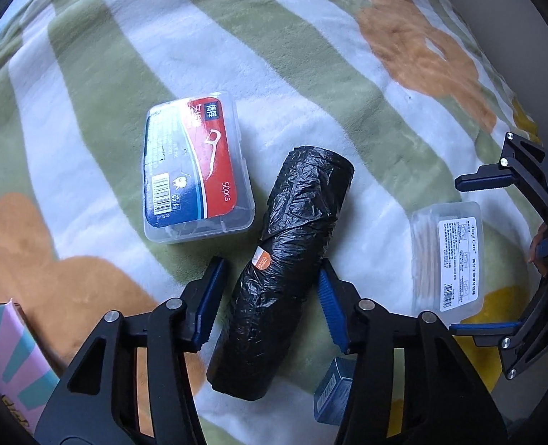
whats closer to the camera point (214, 197) or point (389, 172)
point (214, 197)
Can you measure point (214, 197) to point (163, 172) in meters? Digits only.
0.029
Which is farther away in this picture, point (163, 172) or point (443, 125)?
point (443, 125)
Straight-line distance, point (443, 125) to point (389, 172) in meters? Digits only.
0.105
